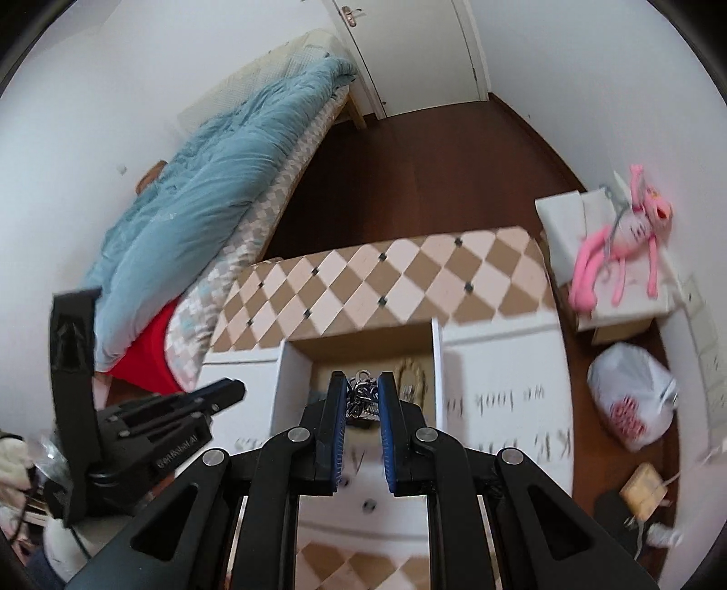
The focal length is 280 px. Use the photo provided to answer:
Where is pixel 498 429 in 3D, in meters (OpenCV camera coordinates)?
(0.146, 0.128, 0.253)

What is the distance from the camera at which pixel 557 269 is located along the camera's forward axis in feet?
2.08

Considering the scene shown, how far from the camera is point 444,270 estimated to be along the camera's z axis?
0.39 m

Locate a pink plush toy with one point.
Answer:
[623, 236]

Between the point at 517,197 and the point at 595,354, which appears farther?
the point at 517,197

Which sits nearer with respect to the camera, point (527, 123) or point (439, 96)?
point (527, 123)

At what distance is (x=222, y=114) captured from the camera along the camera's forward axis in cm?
157.7

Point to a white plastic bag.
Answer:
[632,400]

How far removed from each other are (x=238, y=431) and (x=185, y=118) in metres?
2.75

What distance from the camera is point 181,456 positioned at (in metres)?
0.11

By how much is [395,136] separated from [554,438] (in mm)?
1933

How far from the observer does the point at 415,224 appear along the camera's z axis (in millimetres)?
1123

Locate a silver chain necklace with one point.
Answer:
[361,400]

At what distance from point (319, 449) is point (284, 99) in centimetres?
127.5

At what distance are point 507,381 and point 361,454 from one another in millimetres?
186

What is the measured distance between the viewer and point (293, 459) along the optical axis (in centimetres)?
6.8

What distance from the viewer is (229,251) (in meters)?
0.63

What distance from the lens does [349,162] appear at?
161.6 centimetres

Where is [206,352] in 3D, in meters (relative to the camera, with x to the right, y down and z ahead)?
(-0.323, 0.092, 0.520)

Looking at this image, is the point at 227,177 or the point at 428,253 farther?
the point at 227,177
